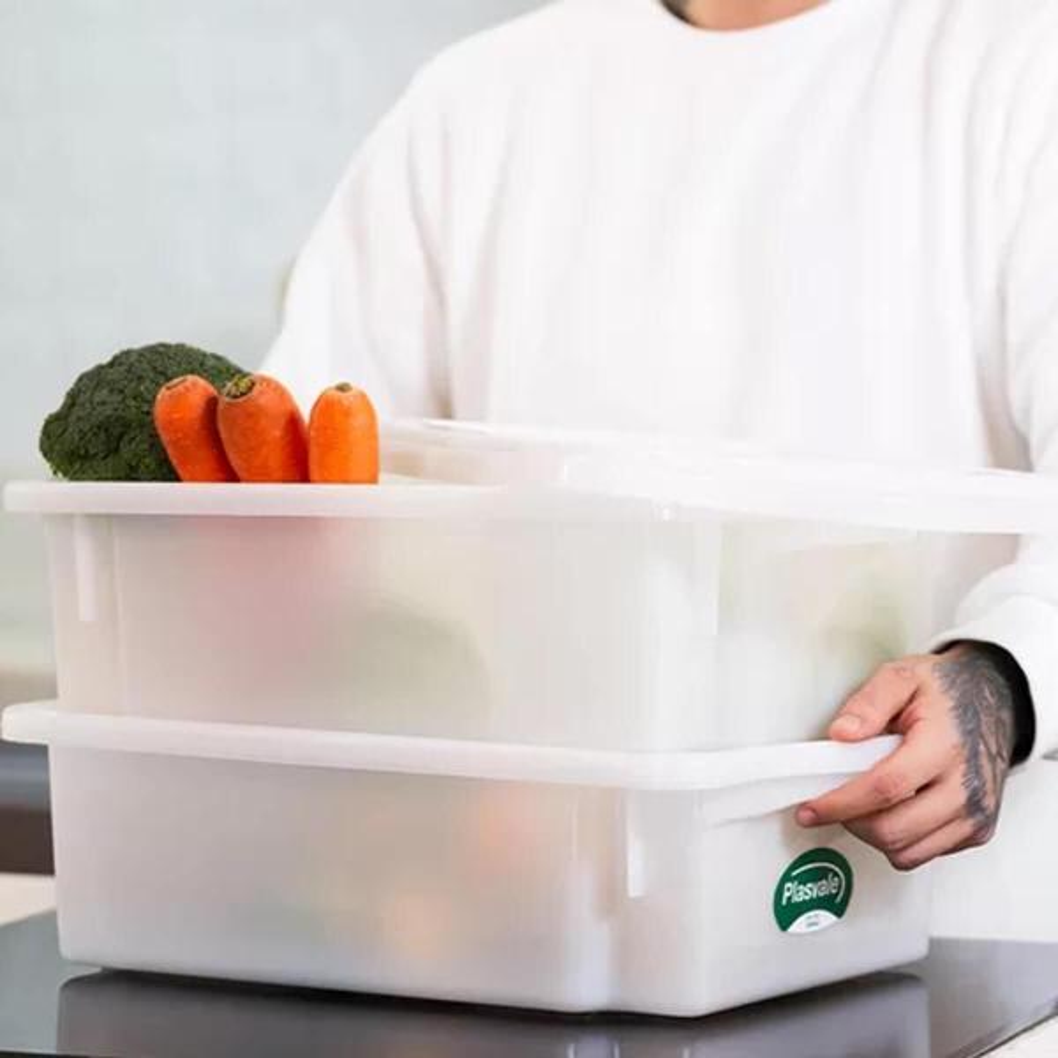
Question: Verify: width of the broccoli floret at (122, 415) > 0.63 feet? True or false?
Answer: False.

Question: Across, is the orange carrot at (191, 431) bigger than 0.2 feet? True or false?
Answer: False.

